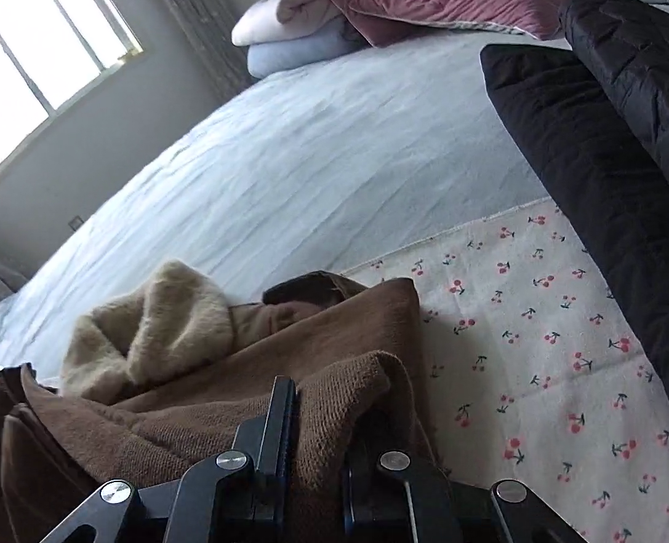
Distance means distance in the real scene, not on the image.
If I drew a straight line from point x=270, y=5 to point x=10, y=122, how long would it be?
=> 172.9 centimeters
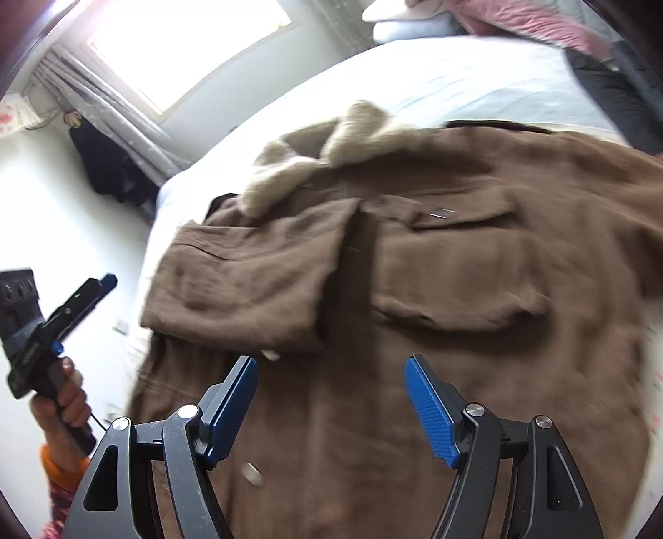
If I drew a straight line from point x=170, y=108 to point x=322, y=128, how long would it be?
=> 204.7 centimeters
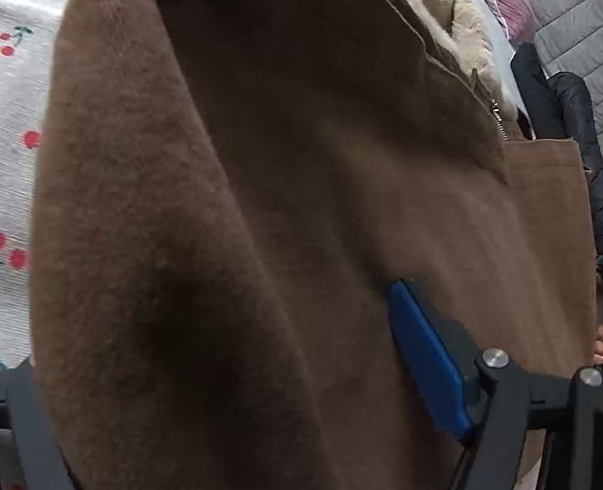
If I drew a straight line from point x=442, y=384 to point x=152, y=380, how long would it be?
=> 6.0 centimeters
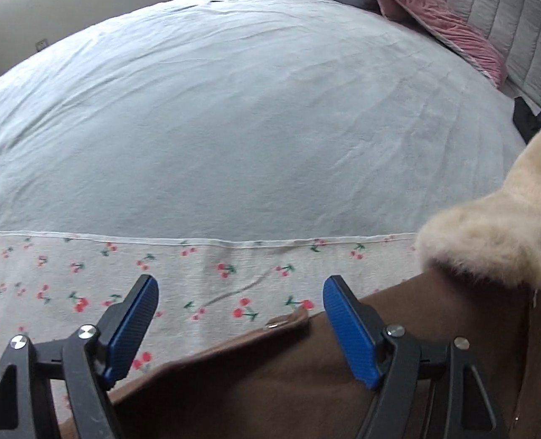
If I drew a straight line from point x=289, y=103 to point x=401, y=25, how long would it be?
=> 92.2 centimeters
